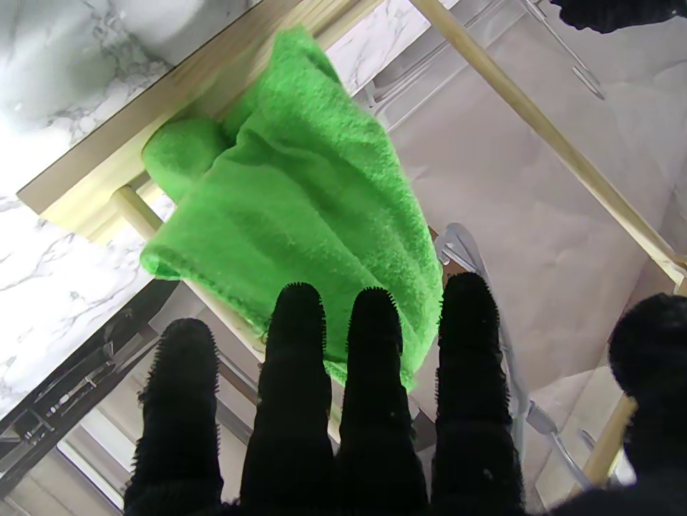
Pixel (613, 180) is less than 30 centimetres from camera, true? Nope
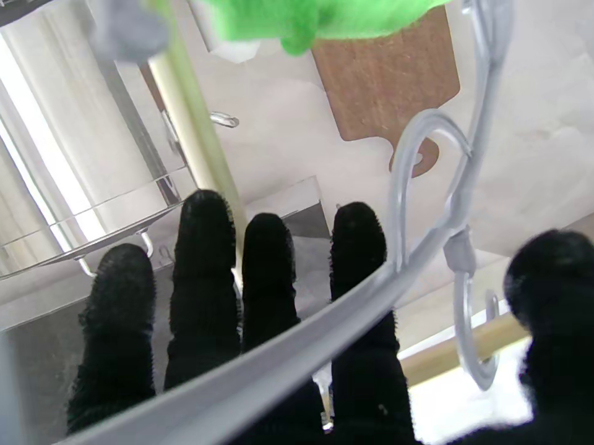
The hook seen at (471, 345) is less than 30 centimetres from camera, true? Yep
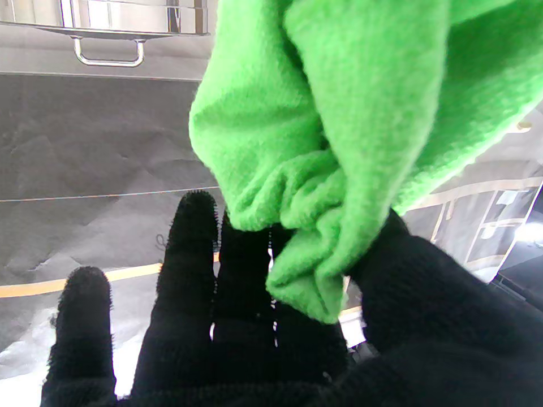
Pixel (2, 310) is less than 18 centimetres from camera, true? Nope
